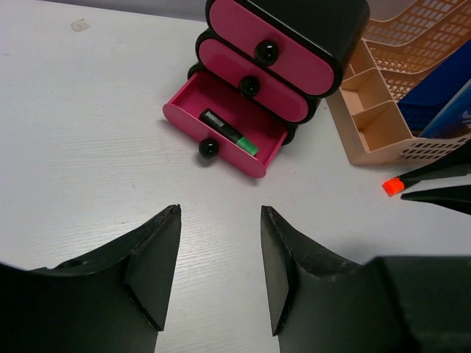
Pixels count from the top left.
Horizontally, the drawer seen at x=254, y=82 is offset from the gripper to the right.
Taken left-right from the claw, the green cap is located 2.6 centimetres to the right.
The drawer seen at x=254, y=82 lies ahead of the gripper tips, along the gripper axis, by 27.1 centimetres.
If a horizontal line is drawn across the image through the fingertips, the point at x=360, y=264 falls below it.
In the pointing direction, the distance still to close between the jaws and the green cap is 24.0 centimetres.
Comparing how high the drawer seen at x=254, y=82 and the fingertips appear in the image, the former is higher.
